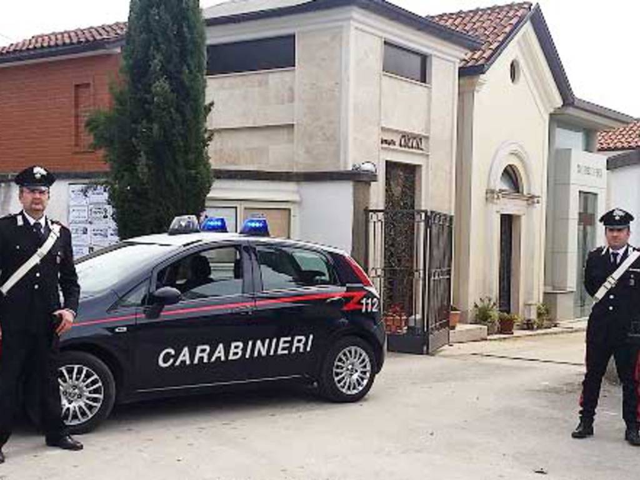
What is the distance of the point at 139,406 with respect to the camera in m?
8.30

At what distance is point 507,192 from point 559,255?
3.73 meters

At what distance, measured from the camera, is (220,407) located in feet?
27.6

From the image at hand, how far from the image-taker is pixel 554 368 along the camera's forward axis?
482 inches

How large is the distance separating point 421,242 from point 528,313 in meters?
7.04

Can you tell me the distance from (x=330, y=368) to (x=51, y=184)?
333cm

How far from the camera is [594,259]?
25.2 ft

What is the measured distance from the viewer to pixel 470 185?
739 inches

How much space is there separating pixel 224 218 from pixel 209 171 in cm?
80

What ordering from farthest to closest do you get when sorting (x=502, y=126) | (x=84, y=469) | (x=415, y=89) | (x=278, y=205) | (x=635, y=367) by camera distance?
(x=502, y=126) → (x=415, y=89) → (x=278, y=205) → (x=635, y=367) → (x=84, y=469)

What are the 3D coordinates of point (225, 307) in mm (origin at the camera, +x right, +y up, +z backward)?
(-845, -599, -7965)

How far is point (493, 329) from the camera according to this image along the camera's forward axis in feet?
61.7

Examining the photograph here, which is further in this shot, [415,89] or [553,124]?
[553,124]

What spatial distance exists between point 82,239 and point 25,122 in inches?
313

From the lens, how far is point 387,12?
50.6 feet

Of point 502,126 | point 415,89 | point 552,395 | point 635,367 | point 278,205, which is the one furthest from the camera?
point 502,126

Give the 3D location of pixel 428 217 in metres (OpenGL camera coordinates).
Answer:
(1.60, 0.33, -13.16)

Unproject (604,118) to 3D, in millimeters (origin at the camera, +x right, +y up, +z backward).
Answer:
(7597, 3244, -23828)

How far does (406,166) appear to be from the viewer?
17.0 metres

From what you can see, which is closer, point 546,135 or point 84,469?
point 84,469

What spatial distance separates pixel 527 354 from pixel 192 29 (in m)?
7.27

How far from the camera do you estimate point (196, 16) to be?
40.1 feet
